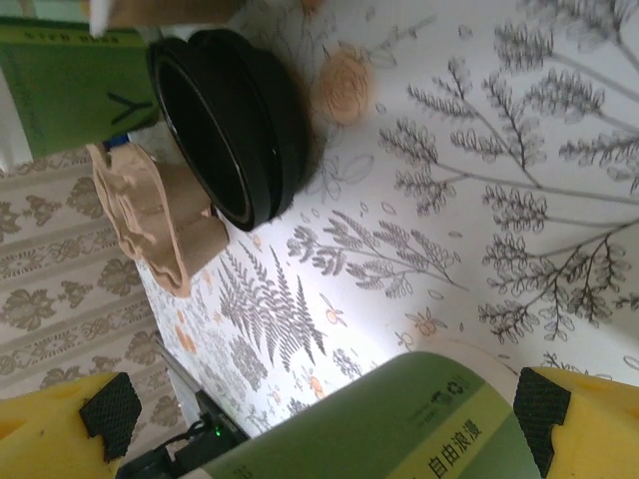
Estimate the camera's range to the spot at (523, 288). Somewhere near 117 mm.
Find the real distance, not the image one, between the spot at (523, 288) and the spot at (116, 453). Around 116 mm.
Estimate the real-world distance between the spot at (274, 390) and the spot at (471, 38). Approximately 286 mm.
Camera-to-spot at (194, 432) range? It's roughly 461 mm from the lens.
